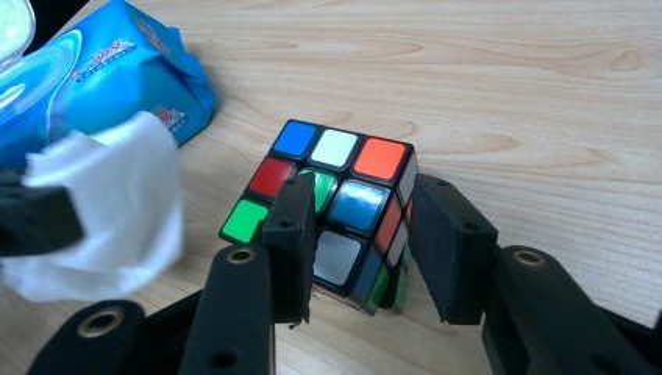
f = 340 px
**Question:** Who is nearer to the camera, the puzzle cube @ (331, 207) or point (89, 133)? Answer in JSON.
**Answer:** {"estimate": "puzzle cube @ (331, 207)"}

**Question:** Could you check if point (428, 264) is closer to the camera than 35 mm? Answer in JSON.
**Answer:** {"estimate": false}

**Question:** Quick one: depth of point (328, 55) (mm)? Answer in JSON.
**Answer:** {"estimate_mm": 244}

